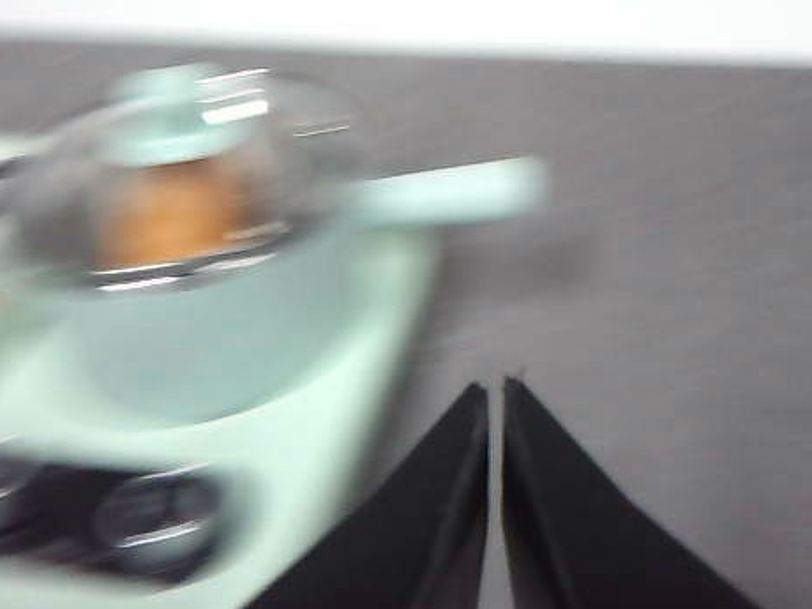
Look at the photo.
Q1. How long is the lid at pixel (x=203, y=166) at its longest point?
A1. 15.1 centimeters.

